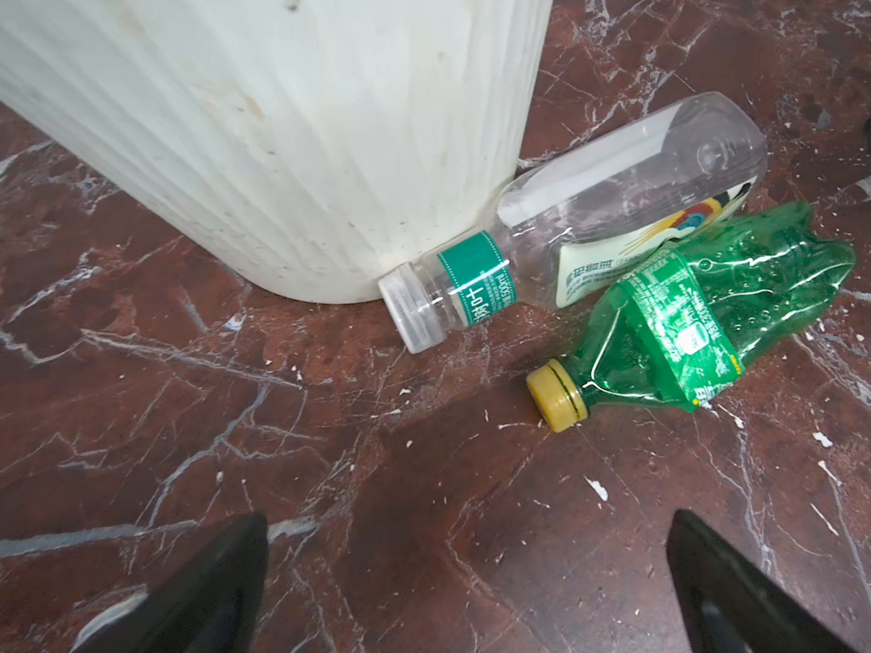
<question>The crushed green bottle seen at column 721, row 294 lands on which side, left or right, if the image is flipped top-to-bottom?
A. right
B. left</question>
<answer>A</answer>
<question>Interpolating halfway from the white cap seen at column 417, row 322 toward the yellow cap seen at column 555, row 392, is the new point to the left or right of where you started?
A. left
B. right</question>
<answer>B</answer>
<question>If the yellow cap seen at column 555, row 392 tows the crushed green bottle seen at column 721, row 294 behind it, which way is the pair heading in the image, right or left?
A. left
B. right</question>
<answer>A</answer>
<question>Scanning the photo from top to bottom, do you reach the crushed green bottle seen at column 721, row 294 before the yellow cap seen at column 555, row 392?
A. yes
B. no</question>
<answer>A</answer>
